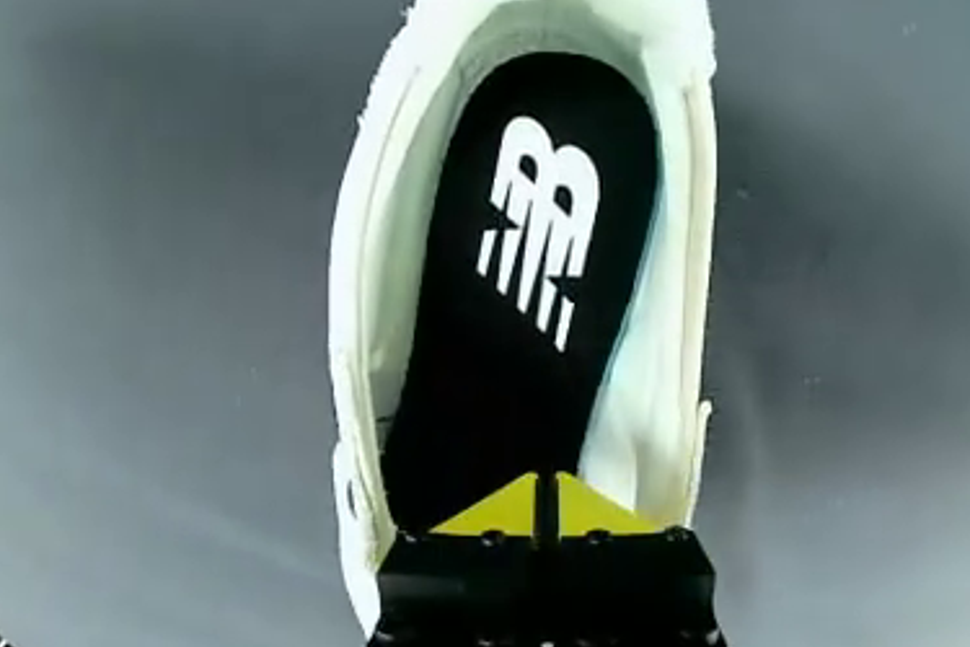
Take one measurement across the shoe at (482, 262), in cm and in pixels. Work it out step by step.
True span ≈ 7.6 cm
Edge pixels: (332, 258), (707, 270)
Span in the image = √((707 − 332)² + (270 − 258)²) = 375 px
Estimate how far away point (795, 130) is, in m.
0.184
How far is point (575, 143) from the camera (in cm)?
13.5
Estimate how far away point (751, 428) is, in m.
0.207
